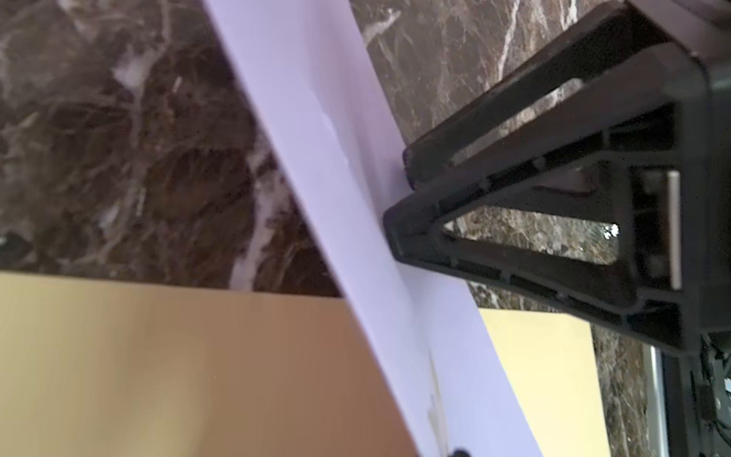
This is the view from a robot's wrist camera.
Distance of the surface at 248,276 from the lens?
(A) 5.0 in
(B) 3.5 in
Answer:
A
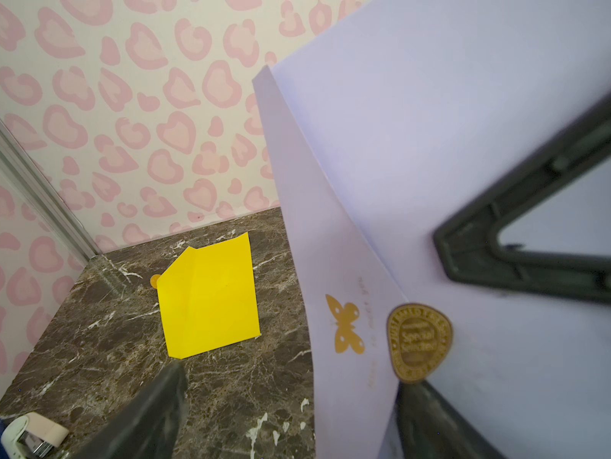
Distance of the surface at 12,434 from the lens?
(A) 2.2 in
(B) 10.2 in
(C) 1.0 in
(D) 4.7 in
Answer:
B
